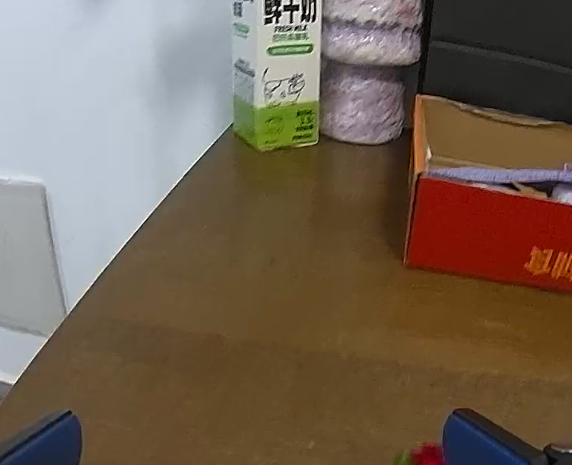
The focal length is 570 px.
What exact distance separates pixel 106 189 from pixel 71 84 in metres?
0.174

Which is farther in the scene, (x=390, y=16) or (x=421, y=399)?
(x=390, y=16)

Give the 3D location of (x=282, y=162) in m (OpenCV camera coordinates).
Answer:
(-0.003, -0.070, 0.563)

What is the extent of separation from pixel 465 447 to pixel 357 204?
37.0 centimetres

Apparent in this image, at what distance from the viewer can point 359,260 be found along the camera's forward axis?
405 mm

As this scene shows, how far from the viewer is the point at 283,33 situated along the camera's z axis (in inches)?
21.01

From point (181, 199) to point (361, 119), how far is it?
23.3 centimetres

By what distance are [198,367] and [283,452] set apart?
0.073m

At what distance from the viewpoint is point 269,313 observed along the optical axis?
0.345 metres

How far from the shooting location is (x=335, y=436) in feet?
0.854

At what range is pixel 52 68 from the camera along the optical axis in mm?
770

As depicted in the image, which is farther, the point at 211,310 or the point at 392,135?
the point at 392,135

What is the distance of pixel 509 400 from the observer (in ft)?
0.928

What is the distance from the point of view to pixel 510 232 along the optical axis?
363 mm

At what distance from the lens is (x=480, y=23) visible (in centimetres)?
53.5

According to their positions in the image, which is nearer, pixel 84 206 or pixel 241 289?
pixel 241 289

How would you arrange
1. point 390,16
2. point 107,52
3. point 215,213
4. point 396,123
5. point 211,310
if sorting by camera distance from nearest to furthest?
1. point 211,310
2. point 215,213
3. point 390,16
4. point 396,123
5. point 107,52

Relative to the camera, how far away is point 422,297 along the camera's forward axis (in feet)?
1.201

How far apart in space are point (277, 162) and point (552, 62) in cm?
31.1

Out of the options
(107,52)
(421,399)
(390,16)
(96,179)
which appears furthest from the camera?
(96,179)

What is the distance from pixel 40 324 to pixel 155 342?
801mm

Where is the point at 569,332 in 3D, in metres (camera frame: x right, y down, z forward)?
(0.188, 0.063, 0.337)

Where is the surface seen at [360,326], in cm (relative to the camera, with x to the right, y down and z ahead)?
(4.5, 5.6, 33.7)
